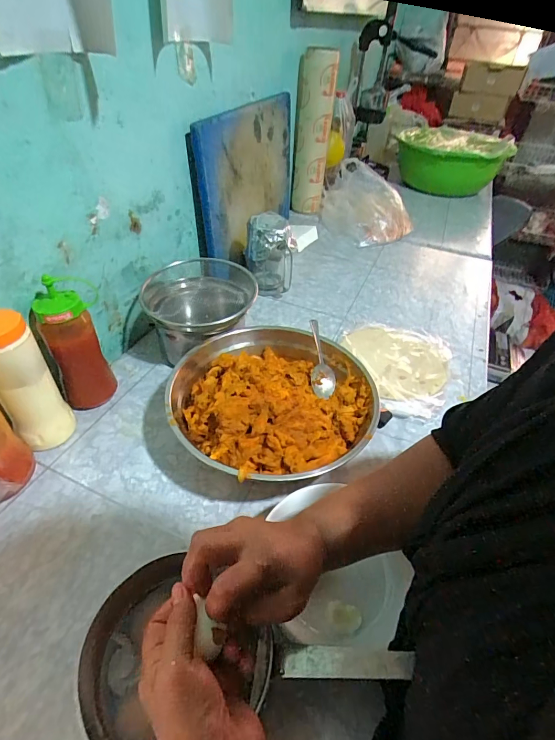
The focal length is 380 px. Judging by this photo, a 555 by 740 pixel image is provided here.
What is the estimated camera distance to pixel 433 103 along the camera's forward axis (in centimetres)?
193.0

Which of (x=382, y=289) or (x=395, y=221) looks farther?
(x=395, y=221)

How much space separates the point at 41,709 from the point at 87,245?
1.766 ft

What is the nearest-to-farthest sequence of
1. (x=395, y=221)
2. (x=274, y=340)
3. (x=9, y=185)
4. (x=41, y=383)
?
1. (x=9, y=185)
2. (x=41, y=383)
3. (x=274, y=340)
4. (x=395, y=221)

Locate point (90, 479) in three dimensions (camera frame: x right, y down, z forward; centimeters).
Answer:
(-24.9, 14.6, 50.7)

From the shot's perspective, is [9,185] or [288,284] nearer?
[9,185]

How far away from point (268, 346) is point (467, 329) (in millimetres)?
455

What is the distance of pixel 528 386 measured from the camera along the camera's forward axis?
38.7cm

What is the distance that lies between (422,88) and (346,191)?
3.965 feet

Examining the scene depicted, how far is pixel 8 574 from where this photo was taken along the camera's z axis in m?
0.412

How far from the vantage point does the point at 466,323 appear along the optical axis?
0.837m

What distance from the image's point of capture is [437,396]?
641 millimetres

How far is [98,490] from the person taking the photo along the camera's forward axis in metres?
0.495

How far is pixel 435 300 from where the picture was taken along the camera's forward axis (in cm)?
88.4

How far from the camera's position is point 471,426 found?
0.406m

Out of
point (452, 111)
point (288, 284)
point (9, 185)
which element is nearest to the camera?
point (9, 185)

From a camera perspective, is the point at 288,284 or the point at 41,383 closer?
the point at 41,383

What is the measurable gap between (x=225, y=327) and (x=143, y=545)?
32.7cm

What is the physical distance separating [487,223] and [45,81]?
1239 mm

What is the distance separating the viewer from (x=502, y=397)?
397 millimetres

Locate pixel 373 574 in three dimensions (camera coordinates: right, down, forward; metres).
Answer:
(0.103, 0.220, 0.409)

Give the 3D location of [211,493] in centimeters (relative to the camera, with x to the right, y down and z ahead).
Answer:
(-8.7, 16.1, 50.0)

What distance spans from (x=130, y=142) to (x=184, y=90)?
0.527ft
